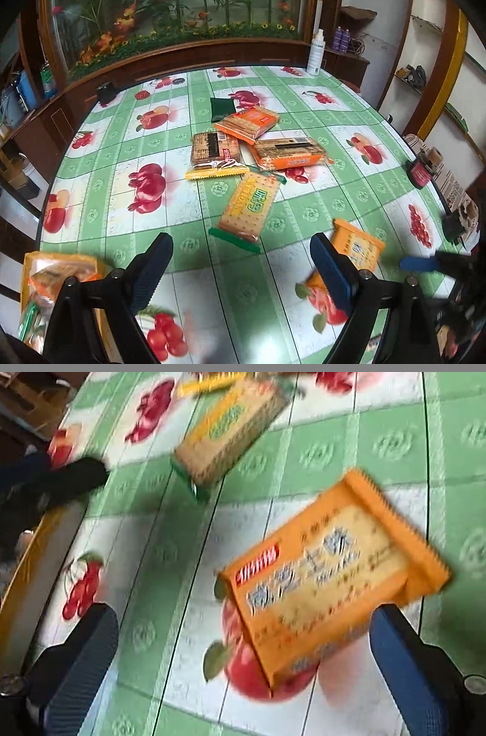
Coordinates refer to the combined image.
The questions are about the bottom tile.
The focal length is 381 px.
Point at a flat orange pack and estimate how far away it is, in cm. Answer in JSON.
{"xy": [334, 574], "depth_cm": 16.3}
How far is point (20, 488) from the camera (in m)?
0.140
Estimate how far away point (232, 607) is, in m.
0.209
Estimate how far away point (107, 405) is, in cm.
48.0
